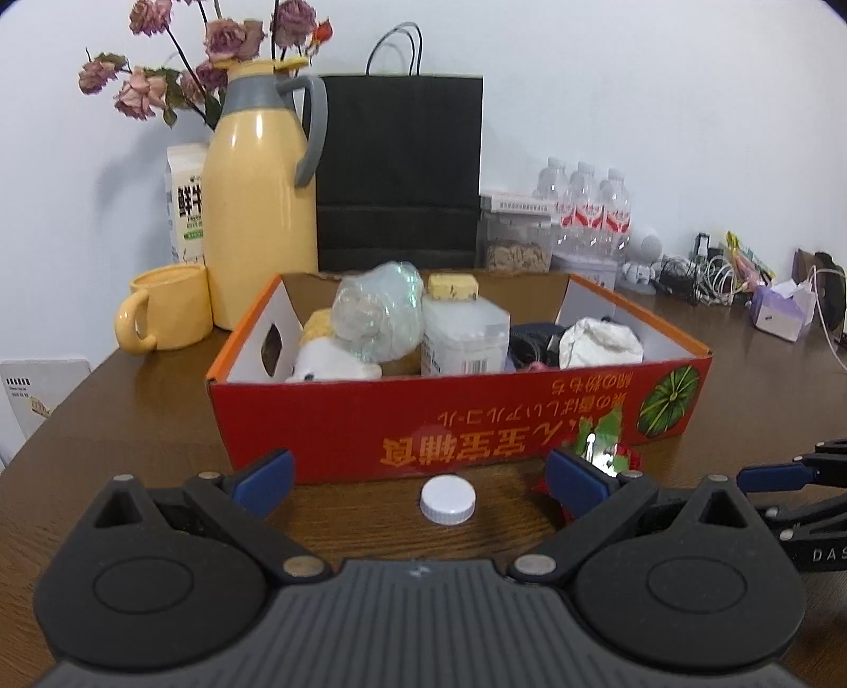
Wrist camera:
**Give me the depth of the red cardboard box at (371, 424). Use centimetres. Leave out the unit.**
20.1

**From the camera's point of view, is the milk carton at (186, 207) or the metal clip at (609, 455) farther away?**
milk carton

**Planning a pinch grasp: is the white bottle cap at (448, 499) narrower than the 2 cm finger gap? Write 1 for yes and 0 for no.**
0

**Report the depth value at the white bottle cap at (448, 499). Use centimetres. Leave out the unit.**
20.1

**How distant is the yellow jug at (260, 212) from the black paper bag at (400, 170) in centimetres? Leave out the unit.**
22.6

